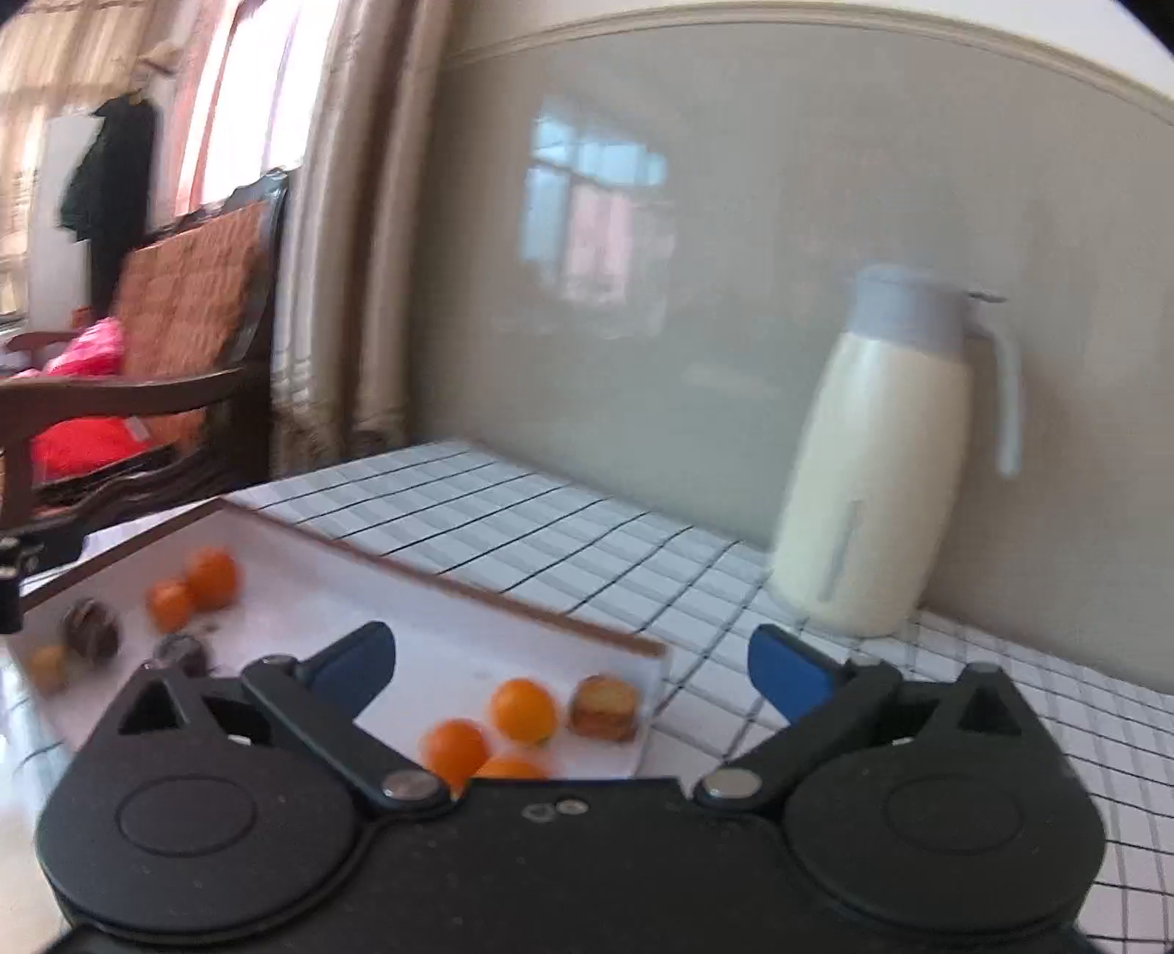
[request] For a vector drawn from the brown fruit at x=604, y=707 to the cream jug in image coordinates, does its horizontal component point right or left?
[reply] right
[request] If a tracker's offset is estimated x minus true x (rightward positive), and it put the estimate on the cream jug when the truth was the brown fruit at x=604, y=707, is the offset positive or negative?
[reply] positive
[request] Taking image rows numbered from the top, is the row of the cream jug minus the row of the brown fruit at x=604, y=707 positive or negative?
[reply] negative
